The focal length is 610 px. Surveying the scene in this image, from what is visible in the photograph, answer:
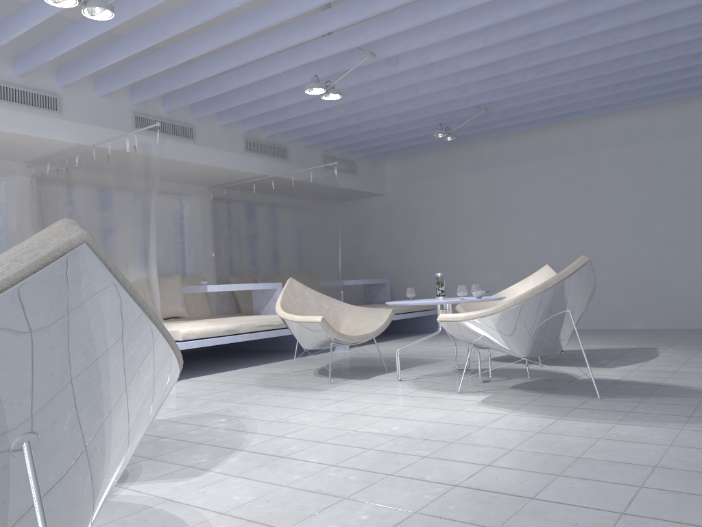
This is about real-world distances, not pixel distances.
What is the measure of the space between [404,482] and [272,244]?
5.14m

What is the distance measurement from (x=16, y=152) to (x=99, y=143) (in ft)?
2.97

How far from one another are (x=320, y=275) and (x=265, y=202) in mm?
1162

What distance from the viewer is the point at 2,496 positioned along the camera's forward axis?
83cm

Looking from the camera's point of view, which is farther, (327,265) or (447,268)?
(447,268)

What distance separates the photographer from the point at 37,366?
0.78 metres

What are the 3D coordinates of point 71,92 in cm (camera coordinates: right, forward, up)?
(-237, 516, 145)

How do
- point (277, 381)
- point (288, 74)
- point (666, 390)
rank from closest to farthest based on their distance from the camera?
point (666, 390) → point (277, 381) → point (288, 74)

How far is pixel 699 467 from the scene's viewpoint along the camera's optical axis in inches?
78.6

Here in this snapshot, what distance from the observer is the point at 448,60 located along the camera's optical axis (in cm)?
526

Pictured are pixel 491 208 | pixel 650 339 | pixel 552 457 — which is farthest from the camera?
pixel 491 208

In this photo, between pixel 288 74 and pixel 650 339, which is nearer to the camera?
pixel 288 74

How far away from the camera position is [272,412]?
10.8 ft

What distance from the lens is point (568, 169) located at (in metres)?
7.50

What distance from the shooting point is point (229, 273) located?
7376mm

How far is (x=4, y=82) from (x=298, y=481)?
4234mm

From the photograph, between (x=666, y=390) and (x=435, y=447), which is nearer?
(x=435, y=447)

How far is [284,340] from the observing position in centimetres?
675

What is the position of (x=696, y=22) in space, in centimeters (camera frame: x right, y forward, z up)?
(253, 446, 177)

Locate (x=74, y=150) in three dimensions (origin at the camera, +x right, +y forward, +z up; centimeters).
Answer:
(-242, 532, 99)

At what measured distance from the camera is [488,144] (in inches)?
320

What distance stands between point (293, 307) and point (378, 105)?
2.52 metres

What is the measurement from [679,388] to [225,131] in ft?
16.3
